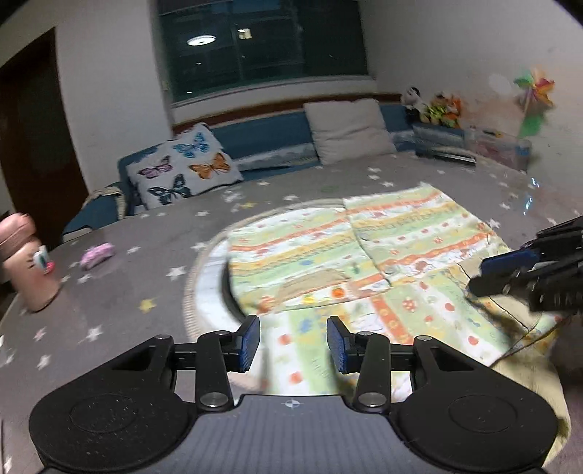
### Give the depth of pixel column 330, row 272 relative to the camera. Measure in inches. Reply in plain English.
Pixel column 330, row 272 has a depth from the camera of 10.6 inches.

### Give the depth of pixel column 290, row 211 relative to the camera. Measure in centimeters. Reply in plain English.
Pixel column 290, row 211 appears at a camera distance of 41.2 centimeters.

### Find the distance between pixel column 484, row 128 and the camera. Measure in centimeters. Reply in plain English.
Measured from the camera, pixel column 484, row 128 is 141.1 centimeters away.

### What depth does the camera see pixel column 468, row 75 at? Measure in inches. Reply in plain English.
From the viewpoint of this photo, pixel column 468, row 75 is 51.9 inches away.

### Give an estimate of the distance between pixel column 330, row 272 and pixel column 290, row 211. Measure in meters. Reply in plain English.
The distance of pixel column 330, row 272 from pixel column 290, row 211 is about 0.172 meters.

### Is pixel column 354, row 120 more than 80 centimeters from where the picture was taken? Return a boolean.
true

